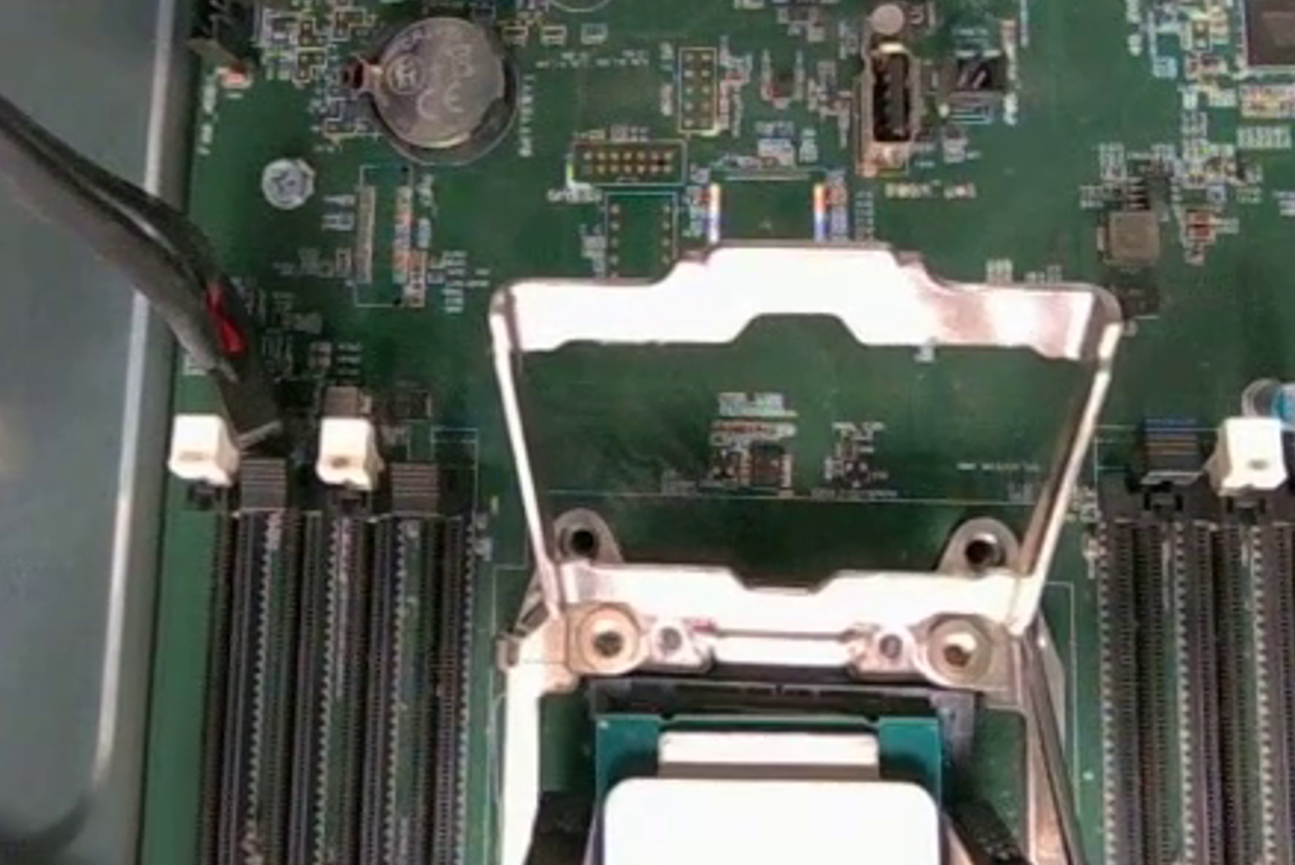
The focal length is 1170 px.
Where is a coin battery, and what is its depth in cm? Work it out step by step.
Pixel: (438, 81)
Edge pixels: (400, 28), (491, 145)
Apparent span = √((491 − 400)² + (145 − 28)²) = 148 px
Actual span ≈ 2.2 cm
Distance = focal length × actual span / apparent span = 1170 × 2.2 / 148 = 17.4 cm
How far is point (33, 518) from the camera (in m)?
0.15
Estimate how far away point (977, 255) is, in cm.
16.7
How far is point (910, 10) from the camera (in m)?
0.17
